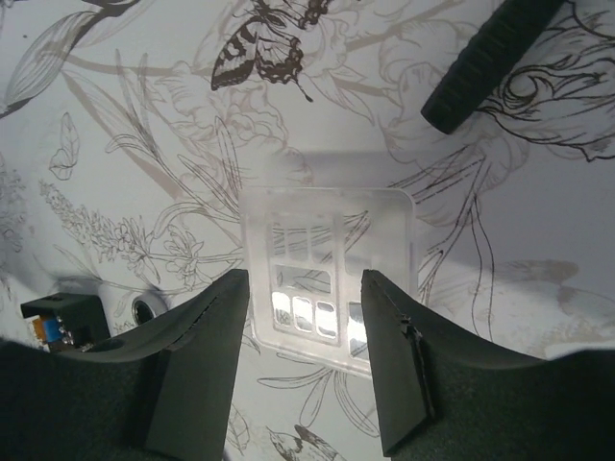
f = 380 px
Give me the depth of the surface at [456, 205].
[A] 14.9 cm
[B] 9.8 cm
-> [A]
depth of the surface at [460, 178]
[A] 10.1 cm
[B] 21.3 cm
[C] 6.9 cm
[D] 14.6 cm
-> [D]
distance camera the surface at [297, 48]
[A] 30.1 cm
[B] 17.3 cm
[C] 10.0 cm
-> [B]
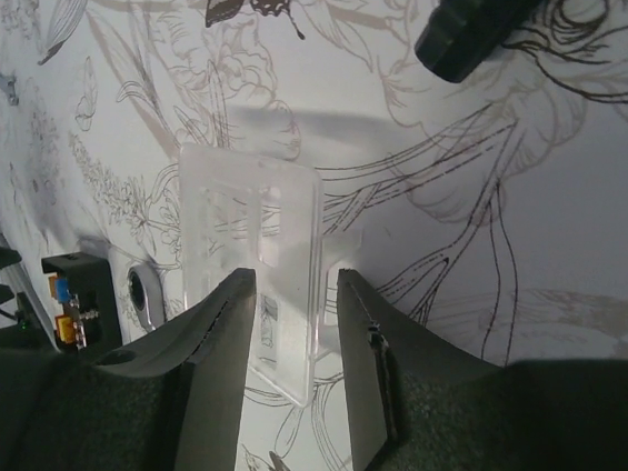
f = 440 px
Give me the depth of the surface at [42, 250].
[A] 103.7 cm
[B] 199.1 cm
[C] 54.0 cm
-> [C]
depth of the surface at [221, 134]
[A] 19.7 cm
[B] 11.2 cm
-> [A]
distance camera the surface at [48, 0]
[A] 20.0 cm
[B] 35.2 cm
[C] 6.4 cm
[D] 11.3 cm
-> [B]
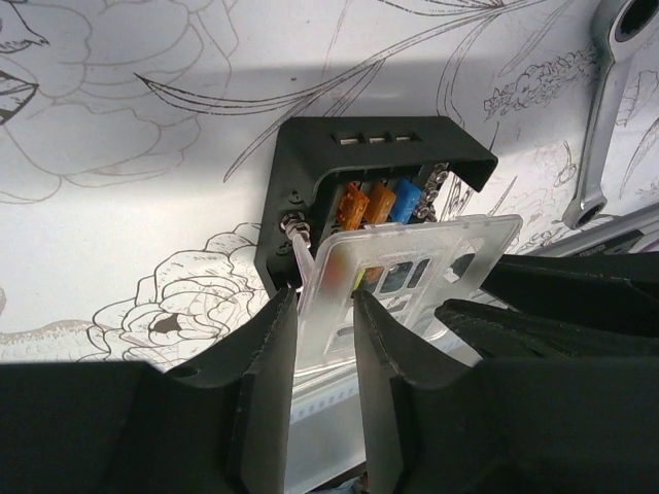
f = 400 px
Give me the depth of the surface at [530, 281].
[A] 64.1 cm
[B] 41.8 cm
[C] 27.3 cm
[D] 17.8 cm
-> [D]
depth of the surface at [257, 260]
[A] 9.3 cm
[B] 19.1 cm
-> [B]
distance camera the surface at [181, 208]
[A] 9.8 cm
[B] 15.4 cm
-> [B]
